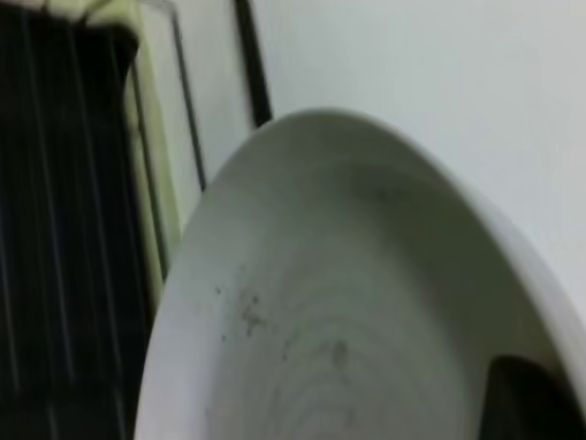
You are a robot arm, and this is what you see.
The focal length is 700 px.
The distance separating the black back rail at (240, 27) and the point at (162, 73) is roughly 4.2 in.
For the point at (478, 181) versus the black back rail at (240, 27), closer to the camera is the point at (478, 181).
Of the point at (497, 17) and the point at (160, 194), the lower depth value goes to the point at (497, 17).
